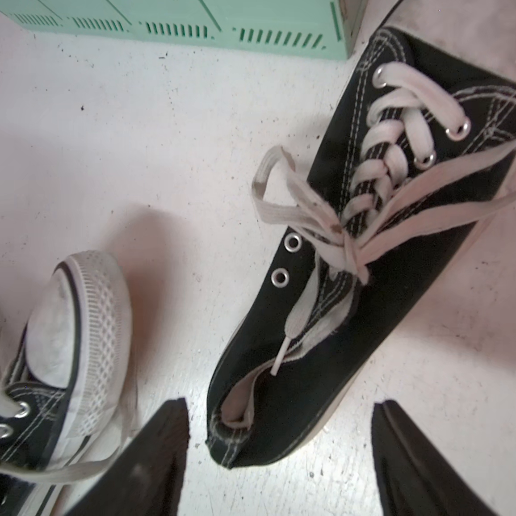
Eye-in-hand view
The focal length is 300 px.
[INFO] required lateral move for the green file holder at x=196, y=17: Left
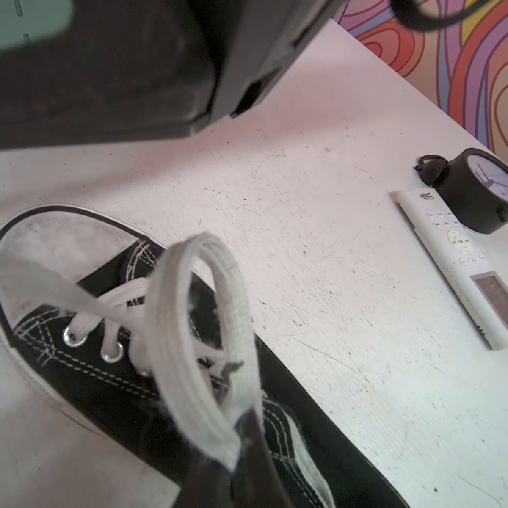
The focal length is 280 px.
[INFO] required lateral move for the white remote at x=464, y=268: Right
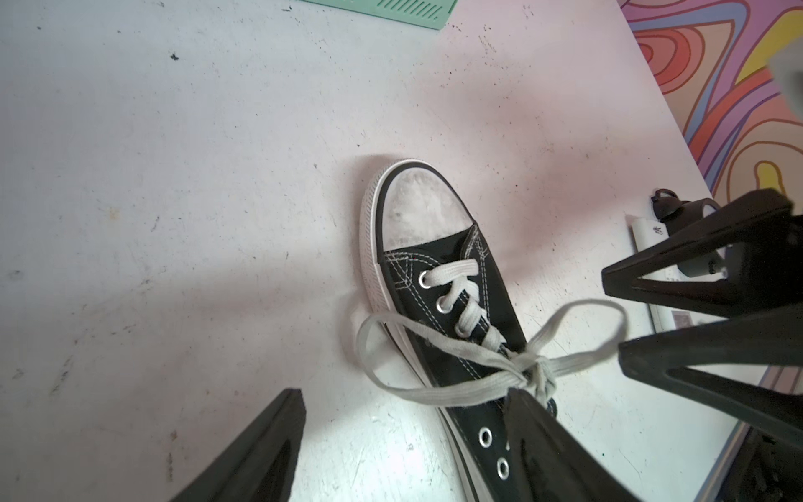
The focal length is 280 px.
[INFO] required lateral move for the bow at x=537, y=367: Right
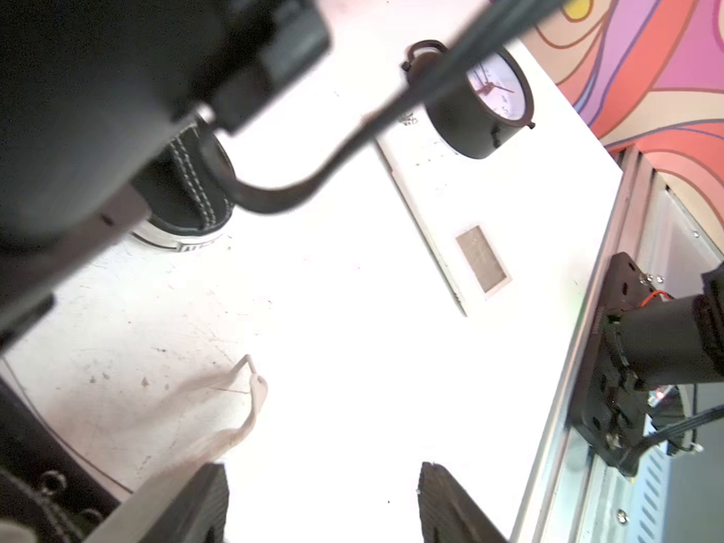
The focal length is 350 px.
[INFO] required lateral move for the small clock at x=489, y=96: Right
